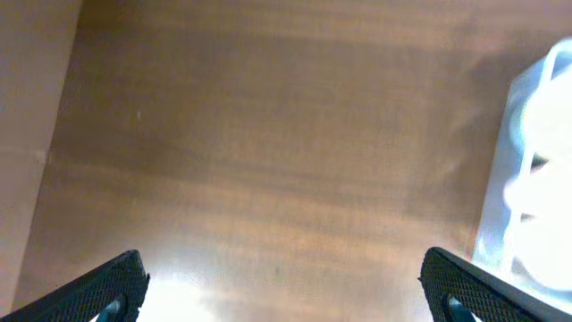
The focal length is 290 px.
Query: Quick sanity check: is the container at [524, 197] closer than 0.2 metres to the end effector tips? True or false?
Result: False.
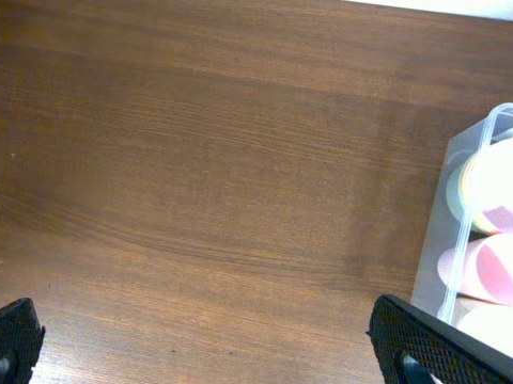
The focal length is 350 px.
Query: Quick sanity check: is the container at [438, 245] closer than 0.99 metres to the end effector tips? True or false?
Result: True.
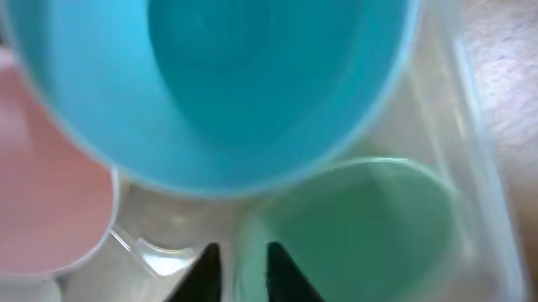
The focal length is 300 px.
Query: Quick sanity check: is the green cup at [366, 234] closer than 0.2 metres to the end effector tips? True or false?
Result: True.
